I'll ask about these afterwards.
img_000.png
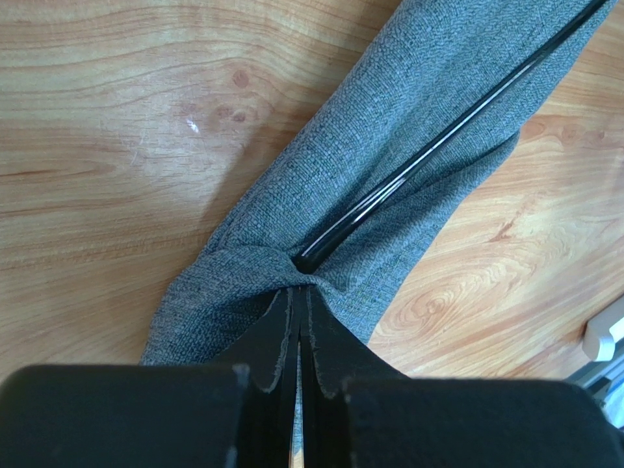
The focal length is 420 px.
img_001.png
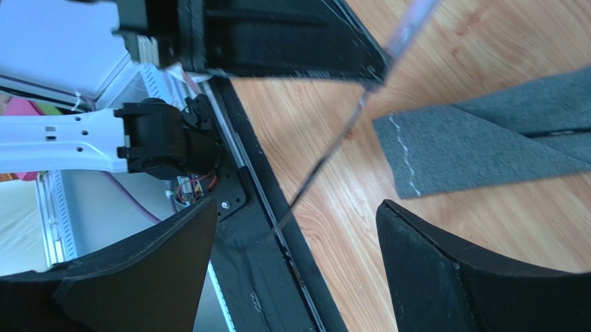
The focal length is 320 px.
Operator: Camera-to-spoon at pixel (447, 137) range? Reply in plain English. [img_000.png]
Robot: Maybe 17 cm.
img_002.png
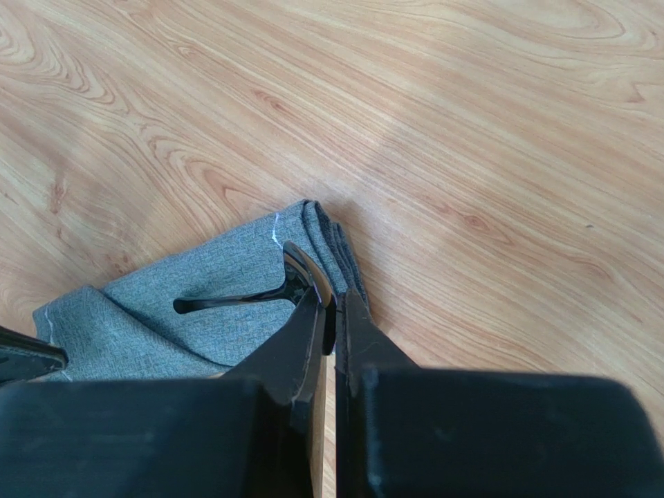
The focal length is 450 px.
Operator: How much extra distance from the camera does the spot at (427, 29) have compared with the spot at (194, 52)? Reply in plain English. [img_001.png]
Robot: It's 21 cm deeper.
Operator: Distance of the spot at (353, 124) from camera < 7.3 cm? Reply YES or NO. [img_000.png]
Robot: NO.
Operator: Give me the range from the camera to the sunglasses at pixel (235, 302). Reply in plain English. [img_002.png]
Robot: Somewhere near 28 cm.
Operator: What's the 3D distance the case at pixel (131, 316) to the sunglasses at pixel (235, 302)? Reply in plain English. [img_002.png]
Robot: Approximately 10 cm.
